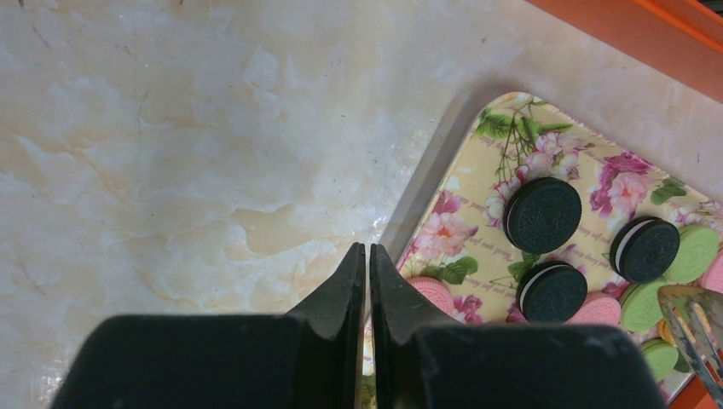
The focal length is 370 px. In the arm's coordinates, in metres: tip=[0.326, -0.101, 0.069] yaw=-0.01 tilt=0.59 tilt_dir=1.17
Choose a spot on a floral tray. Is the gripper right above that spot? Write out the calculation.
Floral tray: at (525, 144)
Going straight down, the gripper lands at: (342, 208)
Gap right in the picture ≈ 0.104 m
Gap up in the picture ≈ 0.032 m
Picture right, in the arm's axes = (cos(yaw), sin(yaw)) = (cos(-0.01), sin(-0.01)) = (1.000, -0.010)
Picture up, in the arm's axes = (-sin(yaw), cos(yaw)) = (0.010, 1.000)
Move = gap right × picture right + gap up × picture up = 0.104 × (1.000, -0.010) + 0.032 × (0.010, 1.000) = (0.104, 0.031) m
Target = tip + move = (0.326, -0.101) + (0.104, 0.031) = (0.430, -0.070) m
Length of the move = √(0.104² + 0.031²) = 0.109 m
Lined up (within 0.02 m)? 0.109 ≥ 0.02, so no
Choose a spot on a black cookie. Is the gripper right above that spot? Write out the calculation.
Black cookie: at (644, 250)
Going straight down, the gripper lands at: (342, 208)
Gap right in the picture ≈ 0.196 m
Gap up in the picture ≈ -0.038 m
Picture right, in the arm's axes = (cos(yaw), sin(yaw)) = (cos(-0.01), sin(-0.01)) = (1.000, -0.010)
Picture up, in the arm's axes = (-sin(yaw), cos(yaw)) = (0.010, 1.000)
Move = gap right × picture right + gap up × picture up = 0.196 × (1.000, -0.010) + (-0.038) × (0.010, 1.000) = (0.196, -0.040) m
Target = tip + move = (0.326, -0.101) + (0.196, -0.040) = (0.522, -0.141) m
Length of the move = √(0.196² + (-0.040)²) = 0.200 m
Lined up (within 0.02 m)? 0.200 ≥ 0.02, so no
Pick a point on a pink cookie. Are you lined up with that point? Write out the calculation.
Pink cookie: at (437, 289)
Going straight down, the gripper lands at: (342, 208)
Gap right in the picture ≈ 0.056 m
Gap up in the picture ≈ -0.052 m
Picture right, in the arm's axes = (cos(yaw), sin(yaw)) = (cos(-0.01), sin(-0.01)) = (1.000, -0.010)
Picture up, in the arm's axes = (-sin(yaw), cos(yaw)) = (0.010, 1.000)
Move = gap right × picture right + gap up × picture up = 0.056 × (1.000, -0.010) + (-0.052) × (0.010, 1.000) = (0.055, -0.053) m
Target = tip + move = (0.326, -0.101) + (0.055, -0.053) = (0.381, -0.154) m
Length of the move = √(0.055² + (-0.053)²) = 0.076 m
Lined up (within 0.02 m)? 0.076 ≥ 0.02, so no
